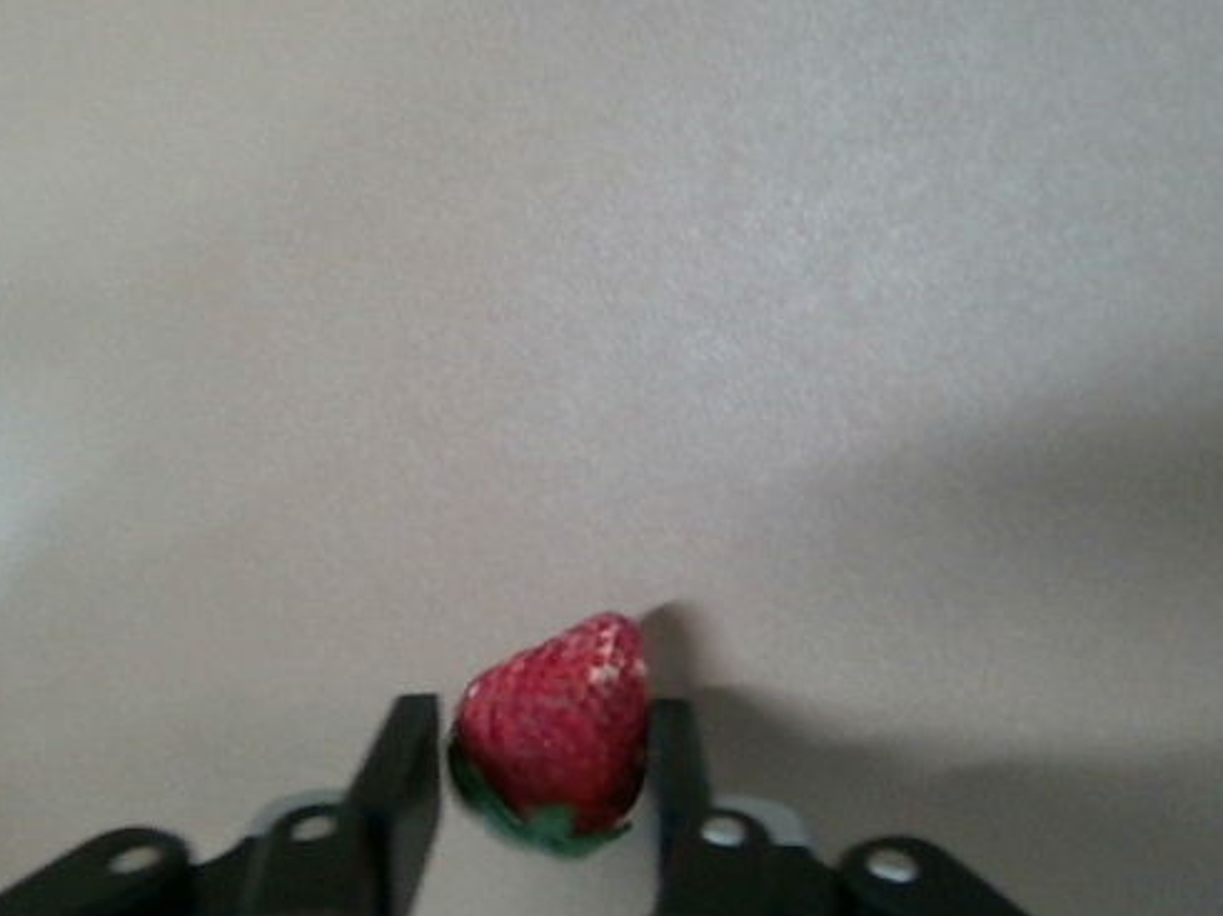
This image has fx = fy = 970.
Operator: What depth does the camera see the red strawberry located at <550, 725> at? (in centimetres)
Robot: Depth: 14.2 cm.
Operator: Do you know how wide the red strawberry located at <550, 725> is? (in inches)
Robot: Maybe 1.1 in.
